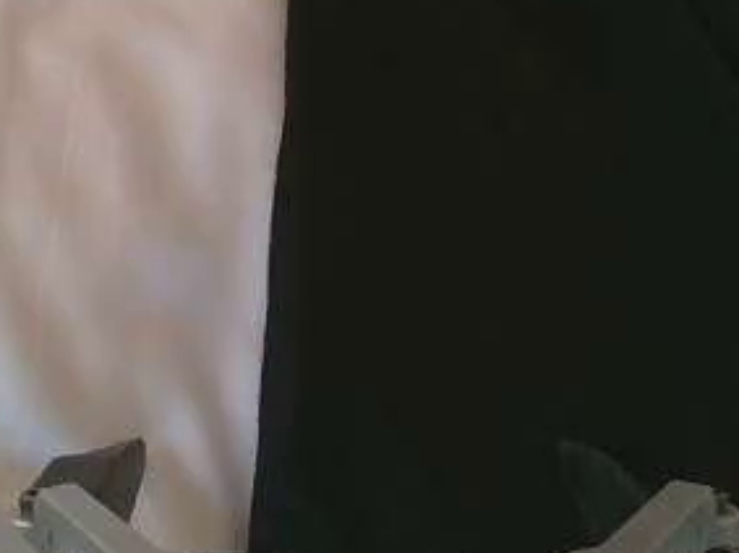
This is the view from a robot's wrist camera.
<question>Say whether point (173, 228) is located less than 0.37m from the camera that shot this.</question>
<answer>Yes.</answer>
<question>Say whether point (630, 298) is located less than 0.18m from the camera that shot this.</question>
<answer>No.</answer>
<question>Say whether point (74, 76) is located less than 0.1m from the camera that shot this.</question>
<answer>No.</answer>
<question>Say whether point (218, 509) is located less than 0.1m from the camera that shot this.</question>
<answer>No.</answer>
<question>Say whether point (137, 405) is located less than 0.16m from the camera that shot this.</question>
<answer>No.</answer>
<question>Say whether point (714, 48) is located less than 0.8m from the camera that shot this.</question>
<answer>Yes.</answer>
